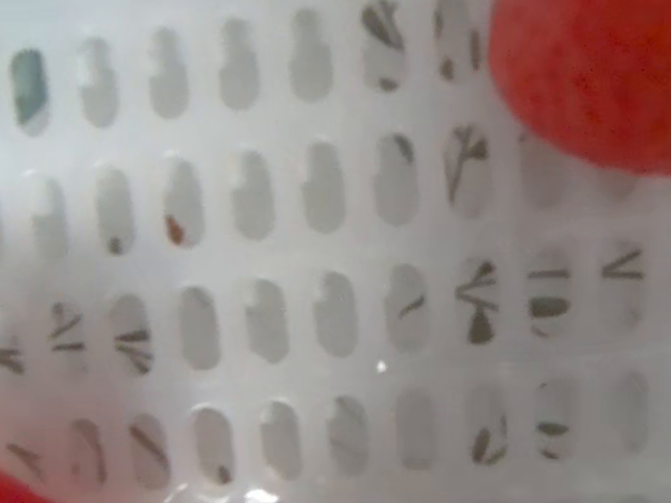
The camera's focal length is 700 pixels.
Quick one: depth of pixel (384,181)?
It's 9.0 centimeters away.
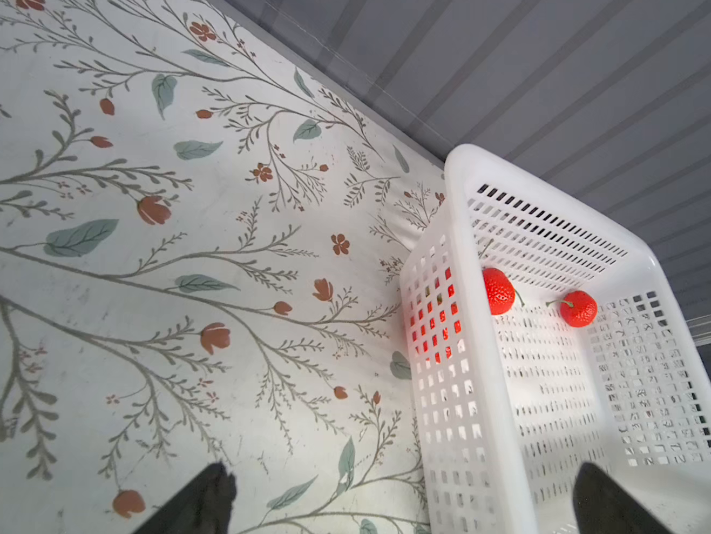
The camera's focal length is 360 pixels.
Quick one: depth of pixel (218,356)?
It's 20.4 centimeters away.
